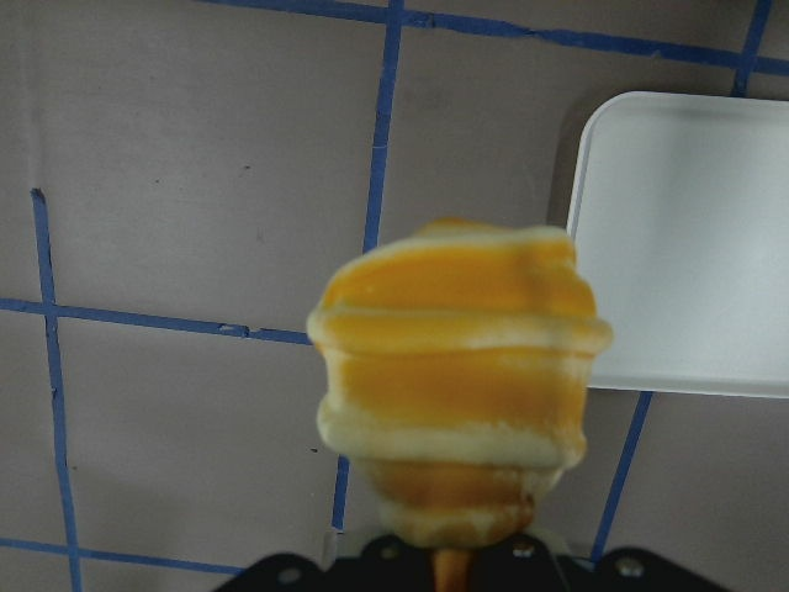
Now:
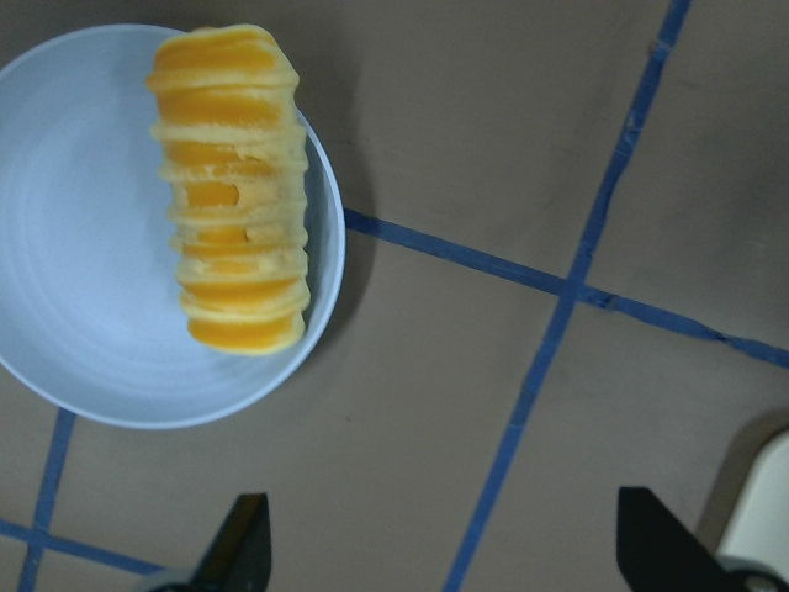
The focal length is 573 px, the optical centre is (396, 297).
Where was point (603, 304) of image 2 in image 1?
[424, 23]
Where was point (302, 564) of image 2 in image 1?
[247, 294]
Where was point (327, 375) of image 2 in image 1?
[222, 135]
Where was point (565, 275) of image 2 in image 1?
[386, 4]
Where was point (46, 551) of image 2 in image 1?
[60, 320]
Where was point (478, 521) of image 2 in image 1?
[371, 233]
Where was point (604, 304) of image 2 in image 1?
[425, 23]
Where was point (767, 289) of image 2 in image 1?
out of view
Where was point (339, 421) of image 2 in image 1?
[242, 171]
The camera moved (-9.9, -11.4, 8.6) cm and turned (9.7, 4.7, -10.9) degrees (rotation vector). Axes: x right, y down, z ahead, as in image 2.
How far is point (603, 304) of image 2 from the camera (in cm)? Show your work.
In image 1: (424, 23)
Lens distortion: small
With the camera's turn undone = (424, 23) rotated by (-9.7, -4.7, 10.9) degrees = (416, 140)
Shift in x = 416 - 603 = -187 px
Pixels from centre = 416 - 396 = 20 px
Depth = (focal length · move right - pixels from centre · move ahead) / shift = (573 · (-9.9) - 20 · 8.6) / (-187) = (-5672.7 - 172) / (-187) = -5844.7 / (-187) = 31.3 cm
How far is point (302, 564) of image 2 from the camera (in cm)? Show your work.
In image 1: (247, 294)
Lens distortion: small
With the camera's turn undone = (247, 294) rotated by (-9.7, -4.7, 10.9) degrees = (188, 359)
Shift in y = 359 - 564 = -205 px
Pixels from centre = 359 - 297 = 62 px
Depth = (focal length · move down - pixels from centre · move ahead) / shift = (573 · (-11.4) - 62 · 8.6) / (-205) = (-6532.2 - 533.2) / (-205) = -7065.4 / (-205) = 34.5 cm
